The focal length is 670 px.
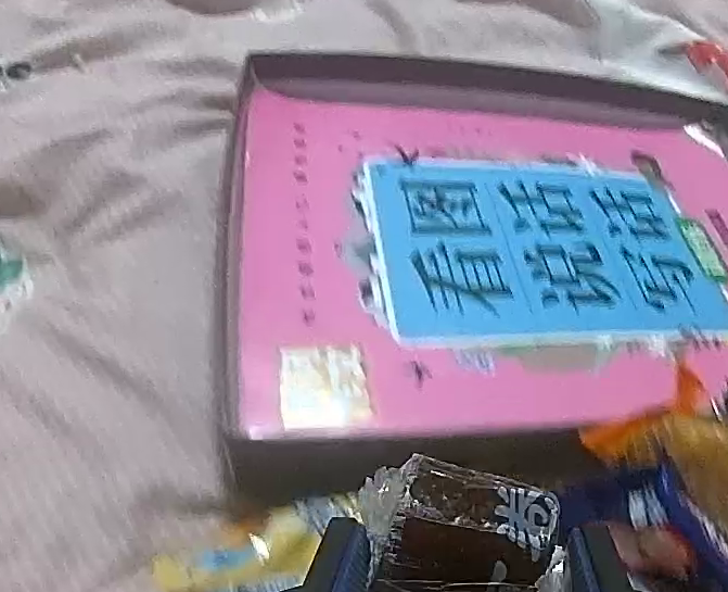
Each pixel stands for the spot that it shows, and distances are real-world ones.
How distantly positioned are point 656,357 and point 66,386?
23.1cm

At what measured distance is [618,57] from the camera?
440mm

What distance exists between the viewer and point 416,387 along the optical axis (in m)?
0.238

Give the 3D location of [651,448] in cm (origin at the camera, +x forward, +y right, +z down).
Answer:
(17.6, 8.2, 4.3)

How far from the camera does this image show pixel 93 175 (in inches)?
11.21

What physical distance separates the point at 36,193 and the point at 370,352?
6.73 inches

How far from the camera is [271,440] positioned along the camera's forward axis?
0.185 m

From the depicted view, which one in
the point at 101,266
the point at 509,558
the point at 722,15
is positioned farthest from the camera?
the point at 722,15

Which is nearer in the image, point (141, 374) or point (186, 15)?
point (141, 374)

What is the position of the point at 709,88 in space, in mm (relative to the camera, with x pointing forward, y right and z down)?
(424, 243, -157)

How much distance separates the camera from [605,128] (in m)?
0.376

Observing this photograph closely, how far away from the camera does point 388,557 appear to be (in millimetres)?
113

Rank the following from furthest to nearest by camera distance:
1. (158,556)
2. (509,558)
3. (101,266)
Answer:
1. (101,266)
2. (158,556)
3. (509,558)

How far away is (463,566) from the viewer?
0.365 ft

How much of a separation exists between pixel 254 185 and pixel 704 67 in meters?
0.338

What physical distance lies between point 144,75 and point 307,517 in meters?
0.272

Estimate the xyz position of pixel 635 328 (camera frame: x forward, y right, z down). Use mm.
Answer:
(268, 115, 13)

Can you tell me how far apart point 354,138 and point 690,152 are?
0.206 meters

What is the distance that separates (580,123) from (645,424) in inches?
9.63

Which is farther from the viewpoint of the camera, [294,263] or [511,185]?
[511,185]

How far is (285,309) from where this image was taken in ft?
0.837

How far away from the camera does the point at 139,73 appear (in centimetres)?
34.9

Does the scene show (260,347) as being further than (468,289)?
No
